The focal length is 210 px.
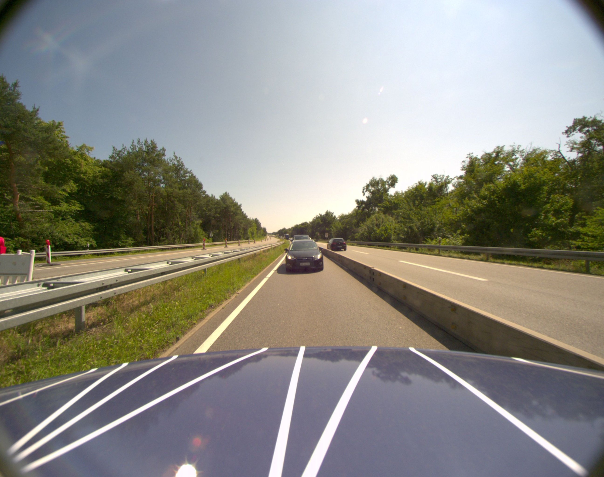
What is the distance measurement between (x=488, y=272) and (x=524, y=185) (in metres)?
9.73

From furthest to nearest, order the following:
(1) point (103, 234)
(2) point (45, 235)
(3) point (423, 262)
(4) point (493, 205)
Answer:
(1) point (103, 234) > (2) point (45, 235) > (4) point (493, 205) > (3) point (423, 262)

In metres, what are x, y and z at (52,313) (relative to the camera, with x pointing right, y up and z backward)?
(-2.83, -0.82, -2.39)

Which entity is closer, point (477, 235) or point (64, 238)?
point (477, 235)

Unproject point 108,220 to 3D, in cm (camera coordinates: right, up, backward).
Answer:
(-2577, 270, -2804)

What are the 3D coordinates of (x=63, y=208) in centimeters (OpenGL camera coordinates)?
(-2548, 348, -2259)

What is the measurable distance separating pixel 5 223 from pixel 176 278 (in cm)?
2462

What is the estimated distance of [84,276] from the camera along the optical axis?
334 inches

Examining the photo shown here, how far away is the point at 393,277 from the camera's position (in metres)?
8.55

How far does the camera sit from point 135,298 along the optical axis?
364 cm

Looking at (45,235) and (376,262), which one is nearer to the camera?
(376,262)

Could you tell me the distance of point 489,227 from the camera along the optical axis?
1506cm

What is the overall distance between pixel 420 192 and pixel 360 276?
37.0 metres

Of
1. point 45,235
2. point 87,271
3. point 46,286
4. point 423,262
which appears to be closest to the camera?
point 46,286

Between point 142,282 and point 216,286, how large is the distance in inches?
108

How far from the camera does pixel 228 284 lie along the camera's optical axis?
6.64m

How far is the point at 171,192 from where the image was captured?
32.5m

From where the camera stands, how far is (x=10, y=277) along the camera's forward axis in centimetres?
349

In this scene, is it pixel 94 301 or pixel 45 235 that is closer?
pixel 94 301

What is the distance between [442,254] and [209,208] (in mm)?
54323

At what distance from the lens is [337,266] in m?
12.0

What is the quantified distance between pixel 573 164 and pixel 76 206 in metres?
49.4

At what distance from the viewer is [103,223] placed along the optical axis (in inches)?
1078
